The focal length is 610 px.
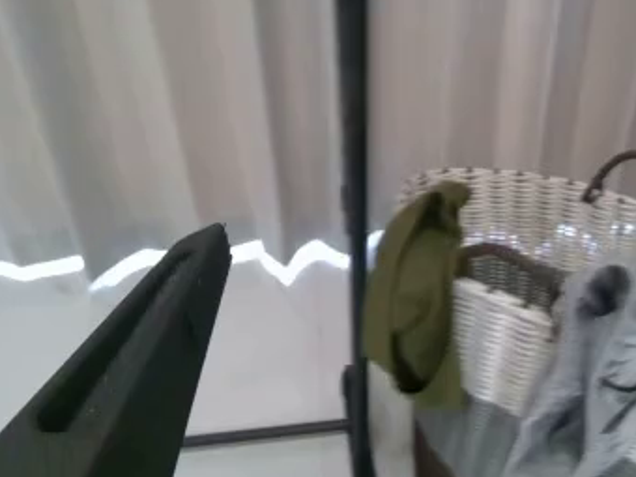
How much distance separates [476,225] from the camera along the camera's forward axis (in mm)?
883

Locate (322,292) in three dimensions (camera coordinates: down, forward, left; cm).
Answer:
(12.0, 133.3, -1.5)

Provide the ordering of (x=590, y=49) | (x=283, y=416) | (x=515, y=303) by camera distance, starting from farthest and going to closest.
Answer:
(x=590, y=49), (x=283, y=416), (x=515, y=303)

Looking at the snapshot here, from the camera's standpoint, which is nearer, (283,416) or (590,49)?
(283,416)

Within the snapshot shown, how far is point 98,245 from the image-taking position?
1433 millimetres

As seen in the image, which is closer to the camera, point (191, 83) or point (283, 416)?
point (283, 416)

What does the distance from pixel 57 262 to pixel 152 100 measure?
0.447m

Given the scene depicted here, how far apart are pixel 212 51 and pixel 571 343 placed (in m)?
0.987

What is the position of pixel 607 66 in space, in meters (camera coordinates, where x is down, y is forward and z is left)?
(-0.381, 1.260, -0.636)

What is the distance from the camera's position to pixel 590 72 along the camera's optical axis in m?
1.272

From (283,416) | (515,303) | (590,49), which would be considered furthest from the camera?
(590,49)

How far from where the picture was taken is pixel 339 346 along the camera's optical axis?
3.889 feet

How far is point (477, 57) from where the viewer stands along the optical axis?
4.118 feet

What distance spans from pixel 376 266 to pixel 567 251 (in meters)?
0.357

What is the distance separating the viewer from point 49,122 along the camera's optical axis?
129.6cm

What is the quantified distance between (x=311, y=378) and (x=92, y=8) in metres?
0.803

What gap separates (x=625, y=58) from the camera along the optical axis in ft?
4.086

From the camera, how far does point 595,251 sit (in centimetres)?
79.7

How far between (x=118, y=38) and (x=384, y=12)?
51.4 cm

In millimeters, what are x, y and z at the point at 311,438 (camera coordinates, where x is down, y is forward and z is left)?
(331, 997, 8)

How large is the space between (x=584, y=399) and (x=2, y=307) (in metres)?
1.212

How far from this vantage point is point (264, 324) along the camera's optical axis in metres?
1.254

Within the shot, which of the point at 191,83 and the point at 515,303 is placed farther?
the point at 191,83
